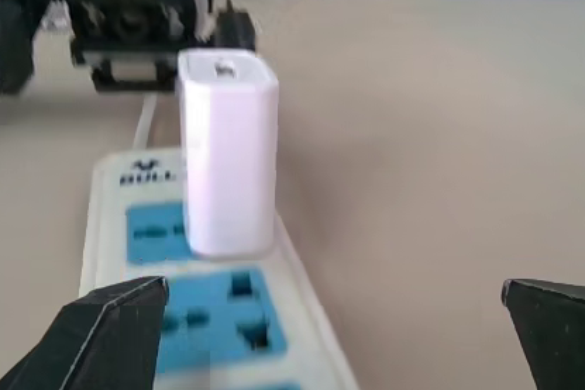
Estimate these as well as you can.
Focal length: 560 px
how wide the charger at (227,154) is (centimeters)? 2.5 centimeters
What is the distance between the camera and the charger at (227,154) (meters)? 0.149 meters
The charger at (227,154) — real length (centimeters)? 6.2 centimeters
